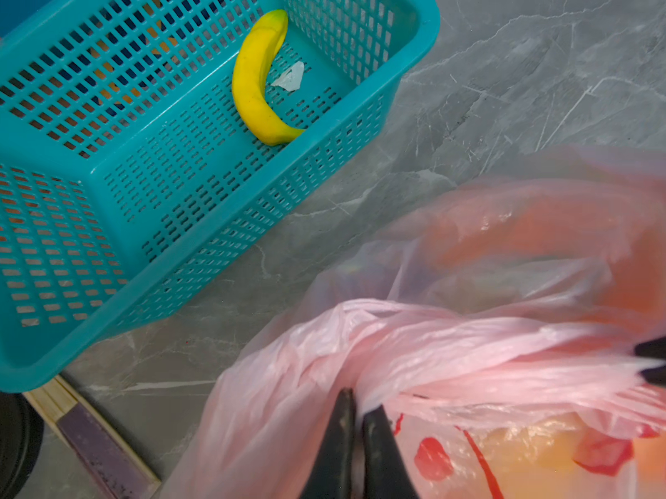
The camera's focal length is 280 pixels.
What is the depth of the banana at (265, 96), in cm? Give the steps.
True span ≈ 12.9 cm
Edge pixels: (255, 23), (272, 145)
Apparent span = √((272 − 255)² + (145 − 23)²) = 123 px
Distance from the camera = focal length × true span ÷ apparent span = 280 × 12.9 ÷ 123 = 29.4 cm
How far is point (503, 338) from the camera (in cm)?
9.2
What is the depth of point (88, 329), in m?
0.162
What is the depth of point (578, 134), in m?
0.260
